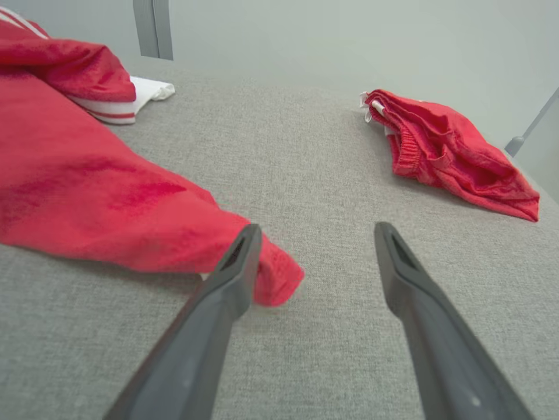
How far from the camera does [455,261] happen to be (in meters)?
0.201

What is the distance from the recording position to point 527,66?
2.099ft

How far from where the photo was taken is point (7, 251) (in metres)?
0.160

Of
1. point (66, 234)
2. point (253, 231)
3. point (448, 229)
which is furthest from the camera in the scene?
point (448, 229)

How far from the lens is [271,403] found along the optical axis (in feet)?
0.434

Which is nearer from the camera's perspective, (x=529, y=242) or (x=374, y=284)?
(x=374, y=284)

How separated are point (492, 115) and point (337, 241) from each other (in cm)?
81.8

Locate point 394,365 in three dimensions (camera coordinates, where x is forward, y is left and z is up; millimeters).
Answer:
(147, -61, -83)

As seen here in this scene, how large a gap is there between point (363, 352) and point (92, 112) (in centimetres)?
26.1

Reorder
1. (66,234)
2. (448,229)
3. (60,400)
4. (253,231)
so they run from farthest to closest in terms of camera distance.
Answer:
(448,229), (66,234), (60,400), (253,231)

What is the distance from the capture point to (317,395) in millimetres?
136

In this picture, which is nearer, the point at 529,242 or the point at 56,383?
the point at 56,383

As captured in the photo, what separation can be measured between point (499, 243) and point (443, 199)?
2.25 inches

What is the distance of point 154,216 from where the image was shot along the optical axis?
0.151m

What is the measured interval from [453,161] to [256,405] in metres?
0.228

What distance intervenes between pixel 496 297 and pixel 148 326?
0.219 m

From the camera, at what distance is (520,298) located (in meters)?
0.188

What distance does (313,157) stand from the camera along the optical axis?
25.8 cm

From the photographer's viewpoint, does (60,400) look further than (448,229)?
No

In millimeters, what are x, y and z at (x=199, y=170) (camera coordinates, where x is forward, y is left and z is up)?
(220, 60, 29)

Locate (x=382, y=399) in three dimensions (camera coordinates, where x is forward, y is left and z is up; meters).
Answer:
(0.136, -0.051, -0.094)

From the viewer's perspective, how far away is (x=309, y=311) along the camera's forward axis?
0.161 meters

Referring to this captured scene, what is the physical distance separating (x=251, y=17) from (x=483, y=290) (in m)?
0.666
